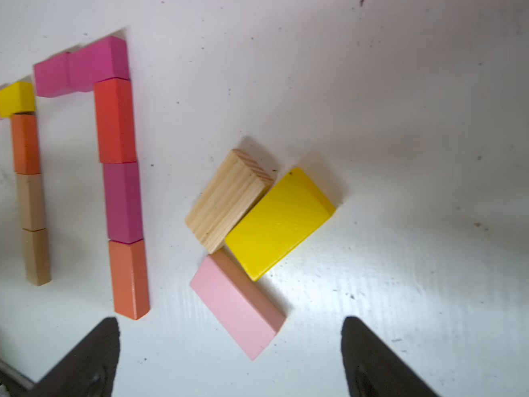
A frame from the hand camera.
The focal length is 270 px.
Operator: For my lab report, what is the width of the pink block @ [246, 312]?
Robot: around 3.2 centimetres
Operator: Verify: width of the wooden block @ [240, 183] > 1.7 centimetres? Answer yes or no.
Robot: yes
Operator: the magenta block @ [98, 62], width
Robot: around 2.9 centimetres
